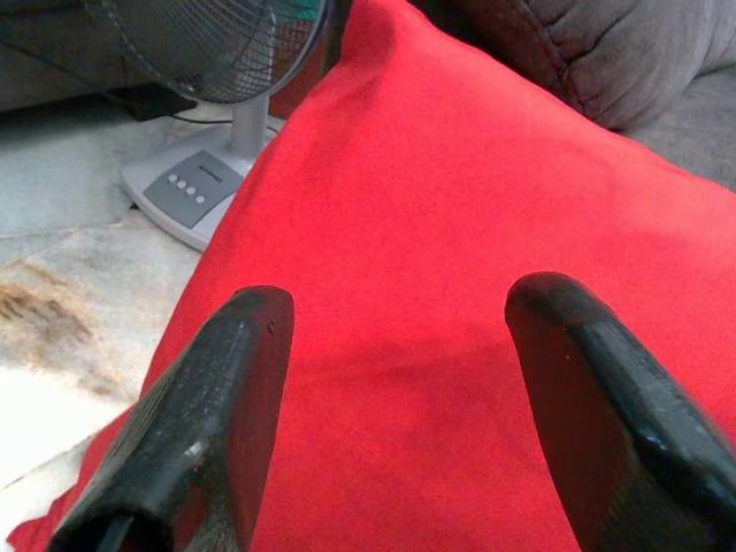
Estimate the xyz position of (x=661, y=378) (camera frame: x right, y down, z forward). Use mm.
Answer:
(40, 14, 63)

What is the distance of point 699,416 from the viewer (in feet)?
0.193

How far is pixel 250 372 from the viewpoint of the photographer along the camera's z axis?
6.7 cm

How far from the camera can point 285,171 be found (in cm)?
26.0

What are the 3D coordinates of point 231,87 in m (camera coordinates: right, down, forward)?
(-0.140, -0.192, 0.471)

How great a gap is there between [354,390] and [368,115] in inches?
5.39

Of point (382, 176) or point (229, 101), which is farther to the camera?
point (229, 101)

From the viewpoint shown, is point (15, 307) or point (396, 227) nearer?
point (396, 227)

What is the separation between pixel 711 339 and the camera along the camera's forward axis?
0.174 m

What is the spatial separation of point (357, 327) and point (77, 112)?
0.804 metres

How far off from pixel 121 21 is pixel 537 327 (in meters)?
0.493

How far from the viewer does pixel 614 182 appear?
199 mm

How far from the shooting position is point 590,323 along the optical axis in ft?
0.241

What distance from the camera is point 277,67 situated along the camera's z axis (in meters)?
0.444

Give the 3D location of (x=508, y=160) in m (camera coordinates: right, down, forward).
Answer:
(0.064, -0.052, 0.209)

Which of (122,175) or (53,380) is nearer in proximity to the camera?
(53,380)

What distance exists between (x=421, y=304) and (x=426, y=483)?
0.251ft

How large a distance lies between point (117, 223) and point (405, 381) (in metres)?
0.593

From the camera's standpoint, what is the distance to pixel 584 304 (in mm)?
80

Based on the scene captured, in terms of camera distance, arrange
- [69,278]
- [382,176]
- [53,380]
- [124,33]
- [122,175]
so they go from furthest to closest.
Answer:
[122,175], [69,278], [53,380], [124,33], [382,176]

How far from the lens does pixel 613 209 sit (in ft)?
0.636

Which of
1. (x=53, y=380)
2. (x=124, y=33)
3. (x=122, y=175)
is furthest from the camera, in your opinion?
(x=122, y=175)

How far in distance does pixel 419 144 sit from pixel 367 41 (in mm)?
88
